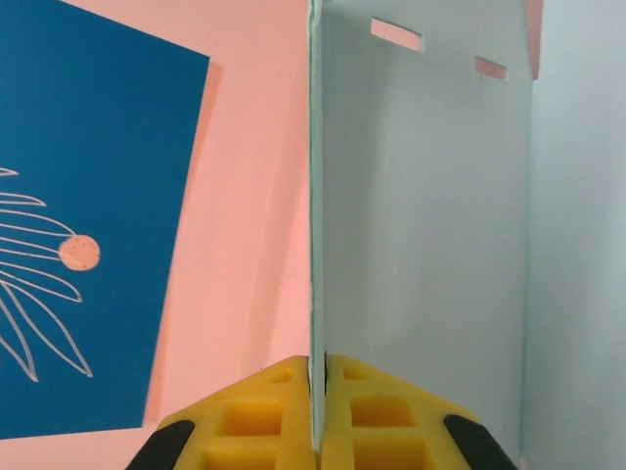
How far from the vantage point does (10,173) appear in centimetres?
34.8

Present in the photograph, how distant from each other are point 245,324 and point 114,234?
0.18 metres

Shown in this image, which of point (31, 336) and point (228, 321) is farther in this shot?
point (228, 321)

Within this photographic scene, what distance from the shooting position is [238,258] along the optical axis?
1.490ft

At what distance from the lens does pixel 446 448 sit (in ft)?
0.18

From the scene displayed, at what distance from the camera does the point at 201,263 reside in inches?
17.19

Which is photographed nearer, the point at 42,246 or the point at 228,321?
the point at 42,246

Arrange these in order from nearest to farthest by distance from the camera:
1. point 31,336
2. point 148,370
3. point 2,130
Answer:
point 2,130
point 31,336
point 148,370

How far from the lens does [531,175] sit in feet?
0.53

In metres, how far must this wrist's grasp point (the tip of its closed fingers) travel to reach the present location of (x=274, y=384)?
0.02

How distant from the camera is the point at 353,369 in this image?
83 mm

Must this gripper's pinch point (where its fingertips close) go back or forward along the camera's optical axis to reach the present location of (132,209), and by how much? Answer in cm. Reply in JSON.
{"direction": "forward", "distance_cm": 30.5}

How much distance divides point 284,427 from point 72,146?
1.296 feet

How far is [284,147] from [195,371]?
0.28 m

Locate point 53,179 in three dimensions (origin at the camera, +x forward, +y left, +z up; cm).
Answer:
(36.4, 24.9, 5.2)

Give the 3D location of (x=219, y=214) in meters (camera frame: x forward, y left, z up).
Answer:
(0.439, 0.107, 0.022)

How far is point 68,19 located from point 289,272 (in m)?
0.33

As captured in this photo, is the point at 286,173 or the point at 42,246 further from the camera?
the point at 286,173

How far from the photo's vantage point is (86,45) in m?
0.36

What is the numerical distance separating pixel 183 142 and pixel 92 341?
228mm

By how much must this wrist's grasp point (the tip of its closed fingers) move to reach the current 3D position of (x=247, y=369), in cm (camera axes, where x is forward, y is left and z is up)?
(38.1, 8.3, -13.2)

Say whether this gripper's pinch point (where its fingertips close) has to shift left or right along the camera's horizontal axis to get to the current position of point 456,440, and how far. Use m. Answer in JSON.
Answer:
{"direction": "right", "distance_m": 0.020}

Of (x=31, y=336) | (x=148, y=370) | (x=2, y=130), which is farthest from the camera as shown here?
(x=148, y=370)

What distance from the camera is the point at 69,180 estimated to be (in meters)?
0.37

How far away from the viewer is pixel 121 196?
0.39 meters

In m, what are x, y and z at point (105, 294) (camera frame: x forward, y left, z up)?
(0.396, 0.216, -0.062)

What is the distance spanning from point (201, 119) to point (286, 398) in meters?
0.40
